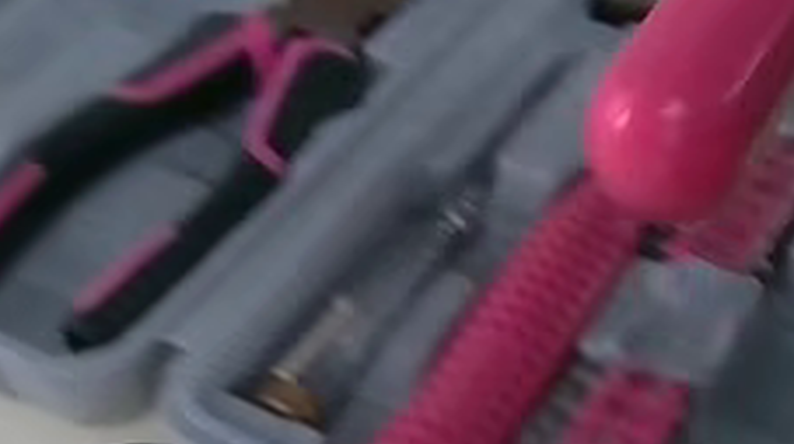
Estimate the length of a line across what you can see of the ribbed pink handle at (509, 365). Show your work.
Actual size ~ 2.1 cm
Edge pixels: (458, 326), (544, 392)
Size in the image = sqrt((544 - 458)**2 + (392 - 326)**2) = 108 px
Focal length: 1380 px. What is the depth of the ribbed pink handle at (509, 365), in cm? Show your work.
Depth = focal length * actual size / size in the image = 1380 * 2.1 / 108 = 26.8 cm
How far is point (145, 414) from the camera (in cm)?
26.0
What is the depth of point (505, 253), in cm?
28.2
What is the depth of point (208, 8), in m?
0.331
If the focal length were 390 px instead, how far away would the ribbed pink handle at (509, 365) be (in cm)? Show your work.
Depth = focal length * actual size / size in the image = 390 * 2.1 / 108 = 7.6 cm
